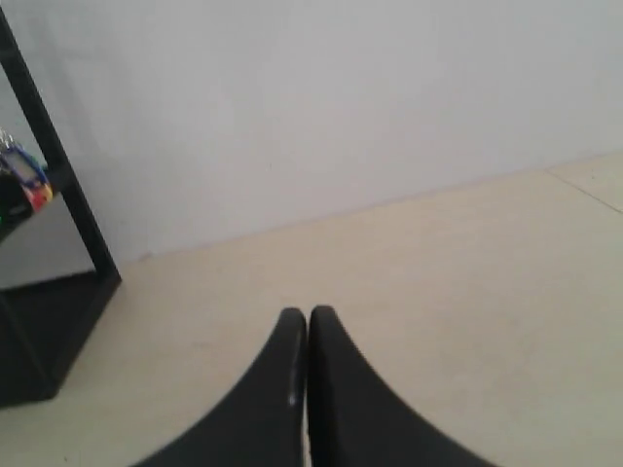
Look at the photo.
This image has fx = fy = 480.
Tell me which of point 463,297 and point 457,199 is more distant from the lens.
point 457,199
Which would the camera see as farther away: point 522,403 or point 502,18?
point 502,18
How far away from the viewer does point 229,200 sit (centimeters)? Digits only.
69
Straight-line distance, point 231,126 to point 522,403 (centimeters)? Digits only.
47
